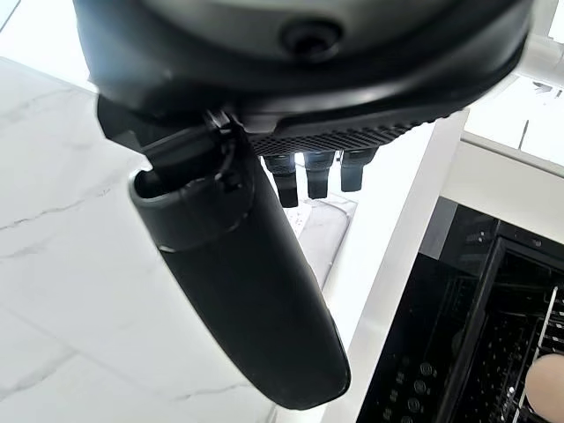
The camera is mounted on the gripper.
<question>What's the range from the camera to the point at <258, 235> in cm?</question>
<answer>~6.1 centimetres</answer>
<question>please estimate depth for the point at <282, 352>
[cm]</question>
<answer>~7.3 centimetres</answer>
<question>How much depth separates the point at <202, 270> from the point at <535, 174> in cm?</question>
<answer>~32.4 centimetres</answer>
<question>Depth to the point at <317, 38>, please. [cm]</question>
<answer>~4.2 centimetres</answer>
